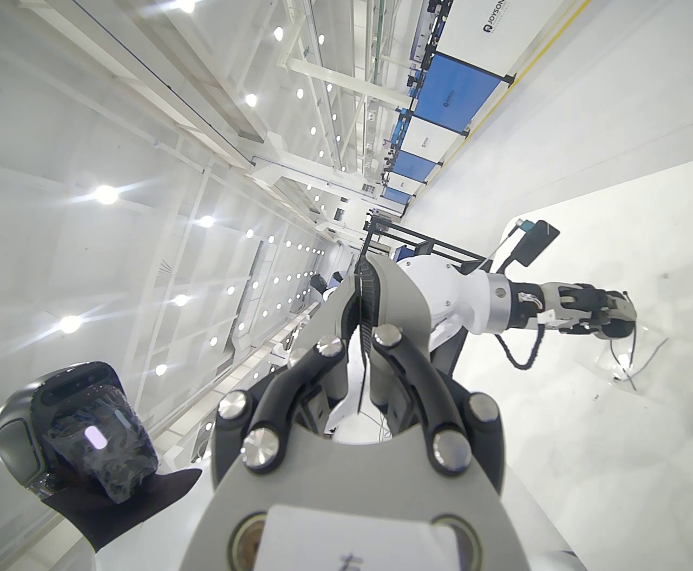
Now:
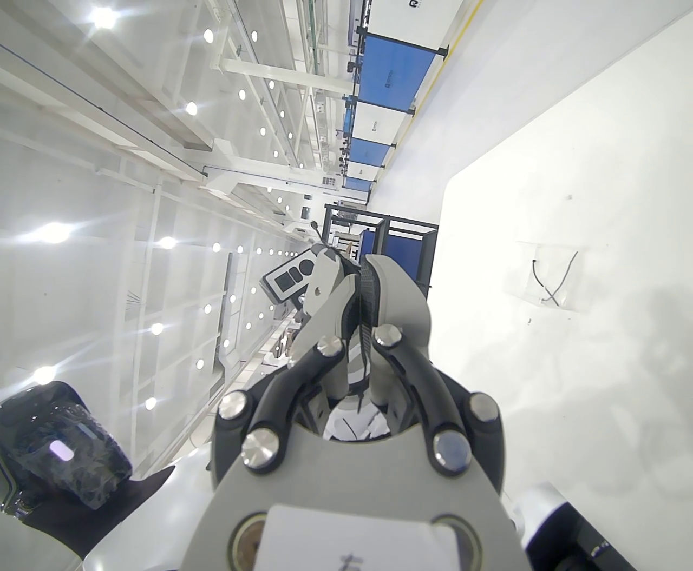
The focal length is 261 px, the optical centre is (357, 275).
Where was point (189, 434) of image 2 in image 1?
[191, 406]
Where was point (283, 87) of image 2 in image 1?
[340, 91]
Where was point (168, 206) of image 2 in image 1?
[213, 187]
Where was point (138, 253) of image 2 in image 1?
[178, 227]
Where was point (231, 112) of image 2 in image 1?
[287, 108]
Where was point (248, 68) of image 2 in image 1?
[312, 70]
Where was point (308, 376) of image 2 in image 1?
on the gripper
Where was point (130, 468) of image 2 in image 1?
[157, 463]
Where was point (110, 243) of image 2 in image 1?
[154, 213]
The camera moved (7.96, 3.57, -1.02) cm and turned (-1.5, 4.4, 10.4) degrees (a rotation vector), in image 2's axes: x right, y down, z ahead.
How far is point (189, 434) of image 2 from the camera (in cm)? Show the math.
Same point in image 1: (191, 406)
Lens distortion: too large to triangulate
Depth by eye ≈ 477.1 cm
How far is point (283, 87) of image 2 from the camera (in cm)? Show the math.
Same point in image 1: (340, 91)
Lens distortion: too large to triangulate
Depth by eye ≈ 565.5 cm
